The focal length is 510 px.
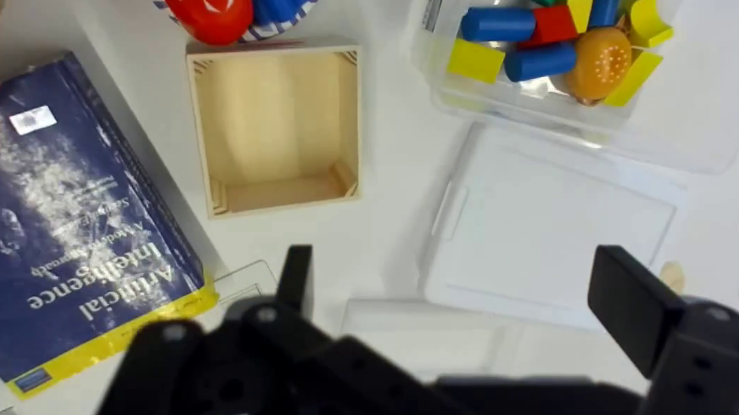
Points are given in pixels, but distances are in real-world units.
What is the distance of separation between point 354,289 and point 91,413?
0.974 ft

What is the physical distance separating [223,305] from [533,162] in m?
0.35

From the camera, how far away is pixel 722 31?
0.55 meters

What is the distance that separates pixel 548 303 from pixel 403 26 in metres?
0.39

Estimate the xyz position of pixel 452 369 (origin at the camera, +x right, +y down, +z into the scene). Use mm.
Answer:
(103, 203, 650)

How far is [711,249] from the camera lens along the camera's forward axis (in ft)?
2.36

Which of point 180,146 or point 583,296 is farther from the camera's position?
point 583,296

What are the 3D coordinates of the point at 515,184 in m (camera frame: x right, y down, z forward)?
(0.156, -0.025, 0.557)

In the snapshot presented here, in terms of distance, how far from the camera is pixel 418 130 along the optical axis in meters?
0.51

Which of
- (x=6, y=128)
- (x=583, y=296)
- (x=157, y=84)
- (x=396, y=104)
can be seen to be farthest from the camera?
(x=583, y=296)

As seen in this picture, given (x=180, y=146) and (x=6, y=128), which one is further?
(x=180, y=146)

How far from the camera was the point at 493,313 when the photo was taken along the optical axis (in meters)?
0.59

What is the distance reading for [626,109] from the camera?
0.57 metres

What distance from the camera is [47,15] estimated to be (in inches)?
14.66

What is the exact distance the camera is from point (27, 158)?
1.188ft

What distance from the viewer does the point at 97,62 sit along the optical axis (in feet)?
1.29

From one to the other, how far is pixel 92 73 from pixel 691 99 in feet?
1.96

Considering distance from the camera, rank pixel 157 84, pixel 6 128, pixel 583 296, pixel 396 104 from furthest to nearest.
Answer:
pixel 583 296
pixel 396 104
pixel 157 84
pixel 6 128

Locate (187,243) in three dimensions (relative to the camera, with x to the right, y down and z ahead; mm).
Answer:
(-164, 32, 457)

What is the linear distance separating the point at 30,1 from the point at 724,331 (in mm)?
445

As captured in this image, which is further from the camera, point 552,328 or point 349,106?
point 552,328

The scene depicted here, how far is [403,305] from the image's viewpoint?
58.7 centimetres

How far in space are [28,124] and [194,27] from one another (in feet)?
0.45
